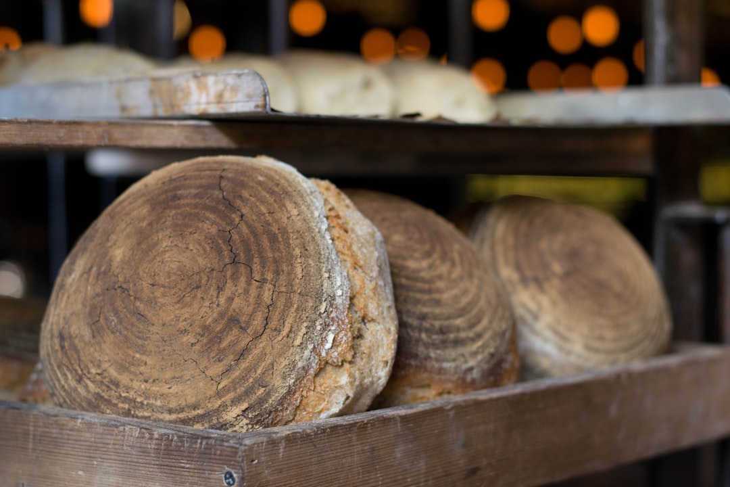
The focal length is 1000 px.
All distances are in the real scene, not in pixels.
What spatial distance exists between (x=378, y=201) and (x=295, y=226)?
451 millimetres

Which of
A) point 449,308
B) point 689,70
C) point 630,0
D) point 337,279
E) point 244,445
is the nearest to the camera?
point 244,445

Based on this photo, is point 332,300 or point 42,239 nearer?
point 332,300

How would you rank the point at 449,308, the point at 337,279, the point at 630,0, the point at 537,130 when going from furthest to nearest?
the point at 630,0
the point at 537,130
the point at 449,308
the point at 337,279

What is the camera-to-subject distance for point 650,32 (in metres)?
2.69

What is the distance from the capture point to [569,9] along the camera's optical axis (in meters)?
5.78

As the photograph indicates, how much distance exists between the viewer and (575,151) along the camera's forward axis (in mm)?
2330

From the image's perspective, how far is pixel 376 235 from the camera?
1632 mm

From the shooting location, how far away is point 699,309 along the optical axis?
268 centimetres

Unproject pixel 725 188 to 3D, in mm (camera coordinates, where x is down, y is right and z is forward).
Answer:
(-340, 2228, 6160)

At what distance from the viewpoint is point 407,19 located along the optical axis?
4.94 m

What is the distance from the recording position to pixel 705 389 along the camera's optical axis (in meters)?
2.19

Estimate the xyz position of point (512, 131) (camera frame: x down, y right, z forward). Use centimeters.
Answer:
(-24, 32, 213)

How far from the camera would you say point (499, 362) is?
181 cm

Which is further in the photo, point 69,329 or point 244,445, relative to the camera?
point 69,329

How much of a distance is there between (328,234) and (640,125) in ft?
3.27

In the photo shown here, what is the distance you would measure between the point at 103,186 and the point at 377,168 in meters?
2.11

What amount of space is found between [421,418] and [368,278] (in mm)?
227

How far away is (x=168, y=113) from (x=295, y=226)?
35 centimetres

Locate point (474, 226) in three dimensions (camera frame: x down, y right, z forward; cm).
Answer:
(-4, 24, 218)

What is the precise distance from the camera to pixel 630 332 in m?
2.11

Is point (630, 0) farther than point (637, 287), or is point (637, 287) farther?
point (630, 0)

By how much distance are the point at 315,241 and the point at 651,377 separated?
897mm
